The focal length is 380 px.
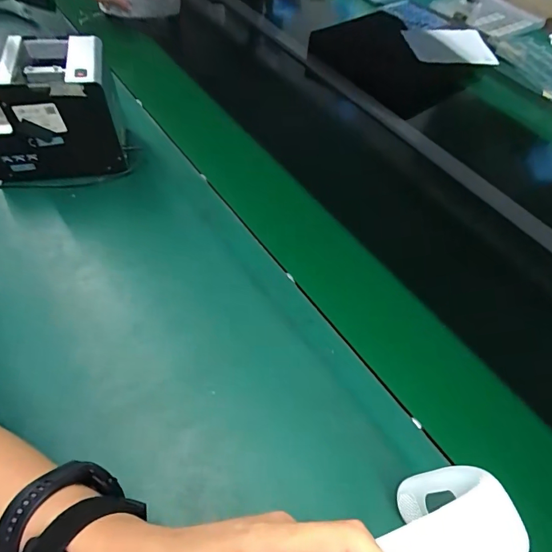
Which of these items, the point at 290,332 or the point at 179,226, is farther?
the point at 179,226

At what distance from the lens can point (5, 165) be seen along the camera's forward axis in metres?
0.584

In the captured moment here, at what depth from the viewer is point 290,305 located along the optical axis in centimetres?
50.9

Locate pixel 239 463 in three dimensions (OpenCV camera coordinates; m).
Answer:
(-0.038, 0.200, 0.402)

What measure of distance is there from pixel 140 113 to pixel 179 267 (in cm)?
36.9

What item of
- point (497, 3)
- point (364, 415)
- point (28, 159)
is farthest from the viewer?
point (497, 3)

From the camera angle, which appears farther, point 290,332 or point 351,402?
point 290,332

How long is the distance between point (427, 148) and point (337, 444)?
26.03 inches

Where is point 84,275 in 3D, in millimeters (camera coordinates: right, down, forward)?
(-254, 1, 529)

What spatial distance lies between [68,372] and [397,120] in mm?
804

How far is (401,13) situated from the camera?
1.178 metres

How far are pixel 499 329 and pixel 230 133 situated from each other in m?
0.684

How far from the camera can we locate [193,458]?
401 mm

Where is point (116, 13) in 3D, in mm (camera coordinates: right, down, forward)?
(-359, -591, 919)

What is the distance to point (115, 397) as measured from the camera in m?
0.439

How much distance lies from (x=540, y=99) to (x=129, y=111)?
1.032 meters

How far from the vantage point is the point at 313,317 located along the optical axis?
0.496m

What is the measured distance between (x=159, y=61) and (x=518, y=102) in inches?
37.82

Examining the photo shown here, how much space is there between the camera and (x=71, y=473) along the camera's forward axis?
0.899ft

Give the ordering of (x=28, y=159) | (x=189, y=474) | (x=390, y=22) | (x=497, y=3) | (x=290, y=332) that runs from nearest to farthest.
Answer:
(x=189, y=474), (x=290, y=332), (x=28, y=159), (x=390, y=22), (x=497, y=3)

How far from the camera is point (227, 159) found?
2.766ft

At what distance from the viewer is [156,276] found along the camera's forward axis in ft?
1.783

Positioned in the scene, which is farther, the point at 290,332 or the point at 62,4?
the point at 62,4
